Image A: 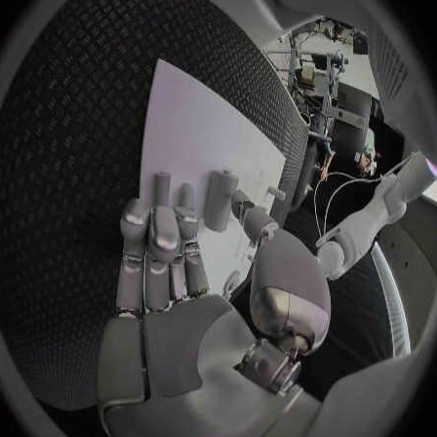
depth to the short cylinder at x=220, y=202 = 0.17 m
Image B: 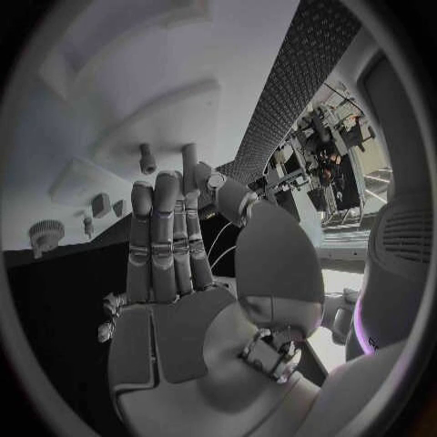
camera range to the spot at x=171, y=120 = 0.09 m
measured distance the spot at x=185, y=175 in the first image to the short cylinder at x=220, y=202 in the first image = 0.05 m
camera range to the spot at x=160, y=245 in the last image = 0.08 m
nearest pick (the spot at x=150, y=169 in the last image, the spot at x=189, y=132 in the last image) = the spot at x=150, y=169 in the last image
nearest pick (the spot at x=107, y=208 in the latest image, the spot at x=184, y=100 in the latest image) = the spot at x=184, y=100 in the latest image
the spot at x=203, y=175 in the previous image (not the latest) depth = 0.16 m
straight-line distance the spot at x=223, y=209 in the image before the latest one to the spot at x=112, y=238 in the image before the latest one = 0.13 m
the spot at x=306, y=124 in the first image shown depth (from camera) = 0.46 m
